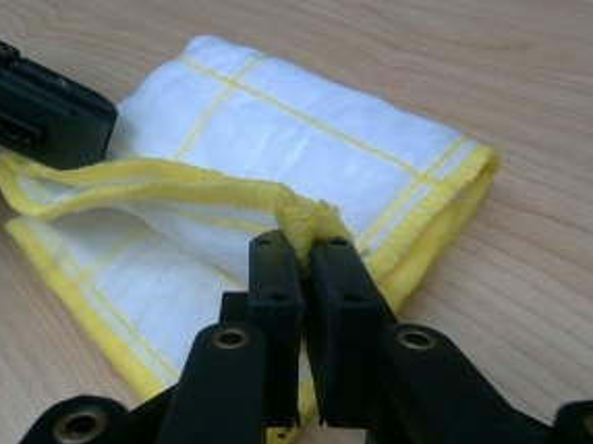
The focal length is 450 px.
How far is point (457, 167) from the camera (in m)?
0.135
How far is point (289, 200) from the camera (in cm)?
10.3
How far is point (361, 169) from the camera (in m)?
0.141
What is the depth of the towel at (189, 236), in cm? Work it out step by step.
Real size ≈ 12.9 cm
Endpoints: (70, 308), (401, 110)
Size in pixels = √((401 - 70)² + (308 - 110)²) = 386 px
Distance = focal length × real size / size in pixels = 450 × 12.9 / 386 = 15.0 cm
